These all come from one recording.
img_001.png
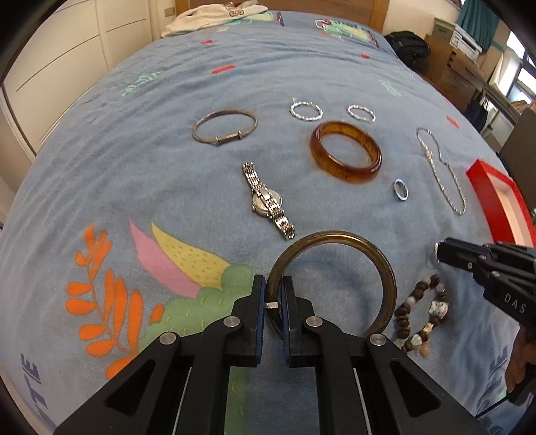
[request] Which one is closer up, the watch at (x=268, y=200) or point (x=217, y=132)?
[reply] The watch at (x=268, y=200).
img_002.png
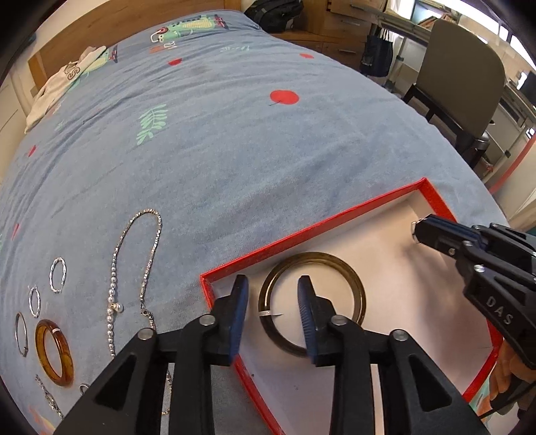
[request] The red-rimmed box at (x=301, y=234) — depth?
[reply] Roughly 12.4 centimeters.
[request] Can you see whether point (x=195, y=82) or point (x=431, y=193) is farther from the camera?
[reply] Point (x=195, y=82).
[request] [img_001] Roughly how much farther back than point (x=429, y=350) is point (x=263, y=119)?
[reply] Roughly 9.6 centimeters.
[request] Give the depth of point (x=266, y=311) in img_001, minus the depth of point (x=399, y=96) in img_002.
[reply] -111.3 centimeters.
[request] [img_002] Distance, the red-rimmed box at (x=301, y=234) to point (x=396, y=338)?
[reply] Roughly 8.0 centimeters.
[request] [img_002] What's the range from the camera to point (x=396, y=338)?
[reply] Roughly 6.1 centimeters.
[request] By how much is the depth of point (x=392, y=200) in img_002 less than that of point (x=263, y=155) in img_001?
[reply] 2.6 centimeters.
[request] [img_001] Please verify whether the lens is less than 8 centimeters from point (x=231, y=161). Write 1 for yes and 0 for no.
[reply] 0
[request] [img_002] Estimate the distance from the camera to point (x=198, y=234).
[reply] Roughly 15.7 centimeters.
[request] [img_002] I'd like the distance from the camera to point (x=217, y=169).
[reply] Roughly 19.1 centimeters.
